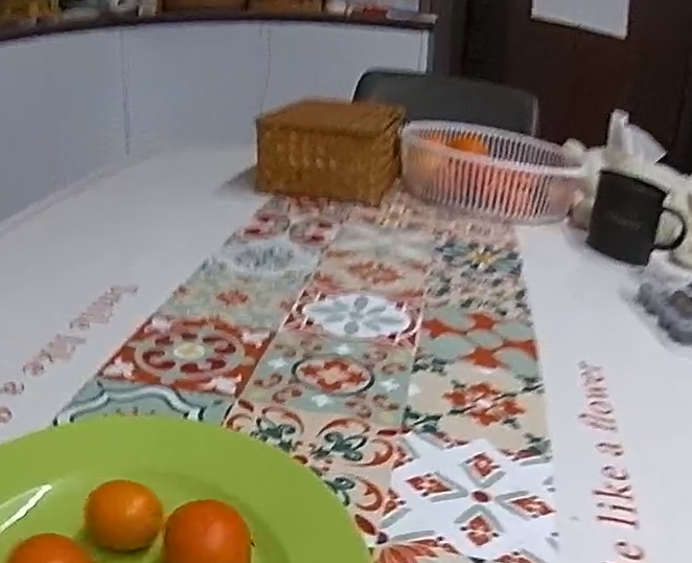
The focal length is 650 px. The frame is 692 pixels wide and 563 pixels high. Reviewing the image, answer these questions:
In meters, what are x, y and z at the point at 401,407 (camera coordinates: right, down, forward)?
(0.035, 0.078, 0.399)

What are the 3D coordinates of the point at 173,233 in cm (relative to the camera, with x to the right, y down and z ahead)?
(-17.8, -5.4, 66.3)

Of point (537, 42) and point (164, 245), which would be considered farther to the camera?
point (537, 42)

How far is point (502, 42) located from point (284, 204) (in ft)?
5.459

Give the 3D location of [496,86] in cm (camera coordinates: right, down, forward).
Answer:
(31.2, -41.1, 126.6)

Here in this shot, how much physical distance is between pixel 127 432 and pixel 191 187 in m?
0.566

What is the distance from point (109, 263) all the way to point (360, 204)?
33.0 centimetres

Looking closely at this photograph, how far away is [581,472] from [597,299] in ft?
0.957

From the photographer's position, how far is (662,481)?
1.171 feet

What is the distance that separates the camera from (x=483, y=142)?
991 mm

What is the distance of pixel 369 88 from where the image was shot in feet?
4.221

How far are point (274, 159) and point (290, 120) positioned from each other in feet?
0.182

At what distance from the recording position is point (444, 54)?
1984mm

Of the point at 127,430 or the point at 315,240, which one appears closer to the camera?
the point at 127,430

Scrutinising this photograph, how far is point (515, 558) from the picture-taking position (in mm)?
288

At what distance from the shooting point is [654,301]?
59.1 cm

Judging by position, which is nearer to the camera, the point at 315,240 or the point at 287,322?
the point at 287,322

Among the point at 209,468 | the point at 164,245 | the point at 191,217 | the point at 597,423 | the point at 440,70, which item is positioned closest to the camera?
the point at 209,468

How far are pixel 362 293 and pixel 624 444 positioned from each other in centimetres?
25.0

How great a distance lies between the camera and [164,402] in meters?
0.380

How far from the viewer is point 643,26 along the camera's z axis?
1.999 meters

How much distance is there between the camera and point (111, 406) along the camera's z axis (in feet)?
1.222

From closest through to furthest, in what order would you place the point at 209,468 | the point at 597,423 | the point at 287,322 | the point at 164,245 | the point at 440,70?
the point at 209,468 → the point at 597,423 → the point at 287,322 → the point at 164,245 → the point at 440,70
